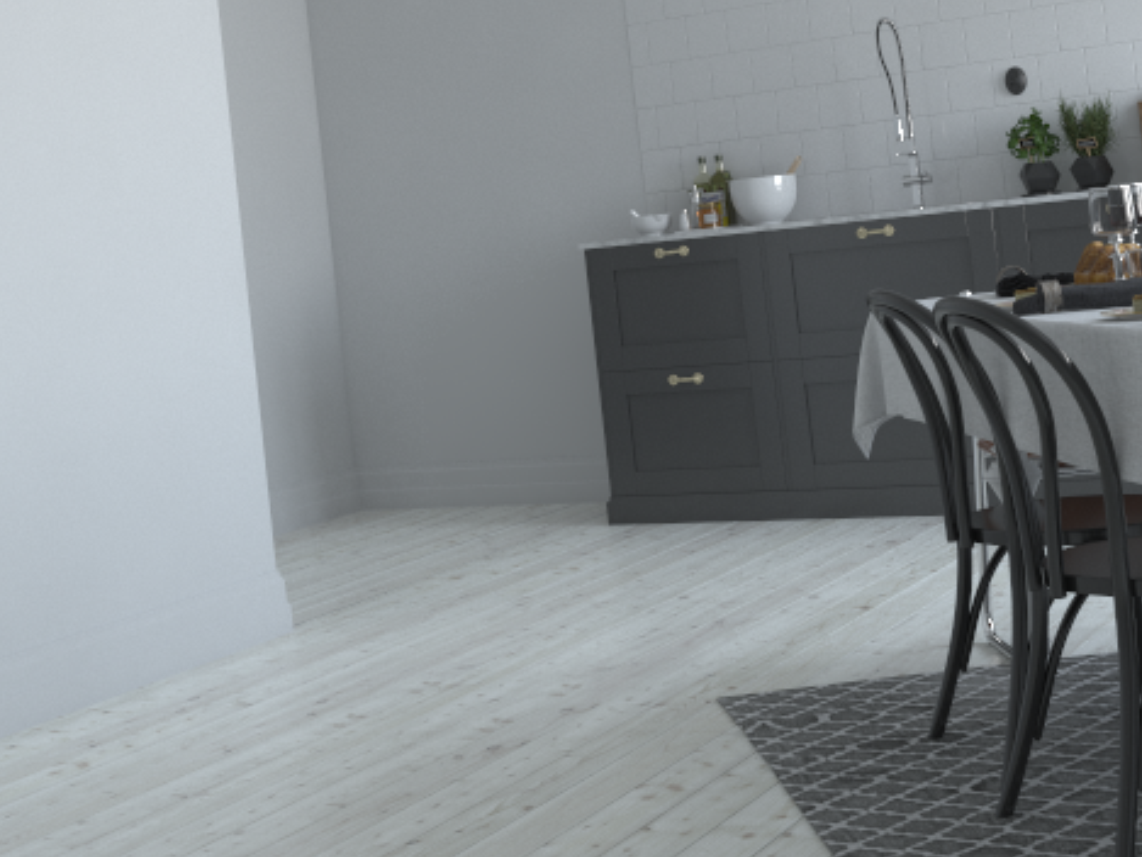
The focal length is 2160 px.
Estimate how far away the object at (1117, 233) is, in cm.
407.8
